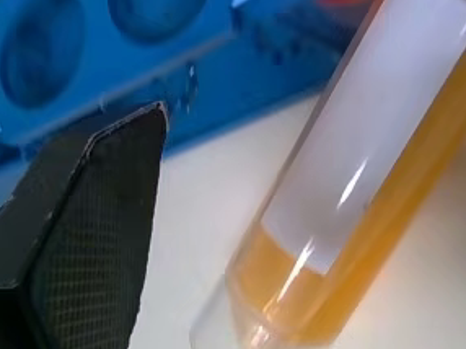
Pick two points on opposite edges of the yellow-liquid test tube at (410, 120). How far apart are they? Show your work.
True span ≈ 2.9 cm
Edge pixels: (339, 72), (455, 151)
Span in pixels = √((455 - 339)² + (151 - 72)²) = 140 px
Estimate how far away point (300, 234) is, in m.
0.14
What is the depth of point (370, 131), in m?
0.13
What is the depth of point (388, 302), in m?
0.15
